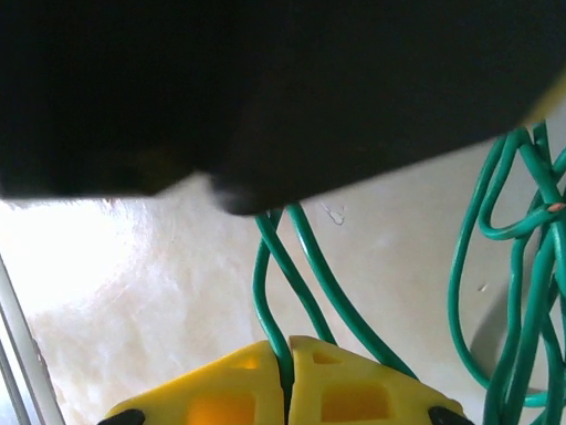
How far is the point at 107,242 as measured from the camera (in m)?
0.193

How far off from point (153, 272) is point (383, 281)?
0.096 metres

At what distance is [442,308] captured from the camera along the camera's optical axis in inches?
5.09

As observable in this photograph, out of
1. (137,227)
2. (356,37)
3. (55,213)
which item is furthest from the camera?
(55,213)

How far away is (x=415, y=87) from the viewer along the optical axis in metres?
0.039

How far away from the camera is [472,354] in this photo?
0.414 feet

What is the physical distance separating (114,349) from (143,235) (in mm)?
55

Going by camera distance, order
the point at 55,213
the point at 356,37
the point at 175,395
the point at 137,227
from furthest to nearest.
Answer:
the point at 55,213 → the point at 137,227 → the point at 175,395 → the point at 356,37

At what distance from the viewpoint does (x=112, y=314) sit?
0.638 feet

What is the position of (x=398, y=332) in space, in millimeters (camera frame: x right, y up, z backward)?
(36, -37, -136)

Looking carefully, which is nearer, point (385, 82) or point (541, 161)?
point (385, 82)

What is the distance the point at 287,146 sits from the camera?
0.040 m

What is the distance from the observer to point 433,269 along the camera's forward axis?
0.130m

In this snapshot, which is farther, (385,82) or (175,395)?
(175,395)

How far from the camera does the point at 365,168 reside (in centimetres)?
4.4

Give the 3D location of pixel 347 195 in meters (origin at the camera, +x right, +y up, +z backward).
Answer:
(0.021, 0.006, -0.141)

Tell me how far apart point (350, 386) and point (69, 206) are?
0.177 m

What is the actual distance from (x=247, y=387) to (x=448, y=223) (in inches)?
3.22

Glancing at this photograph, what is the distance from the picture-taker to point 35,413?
0.223 m

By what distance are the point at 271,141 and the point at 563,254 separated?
0.081m

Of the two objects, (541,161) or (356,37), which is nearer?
(356,37)

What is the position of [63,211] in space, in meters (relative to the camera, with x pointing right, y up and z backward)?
(-0.106, 0.000, -0.207)

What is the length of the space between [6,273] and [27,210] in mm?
40
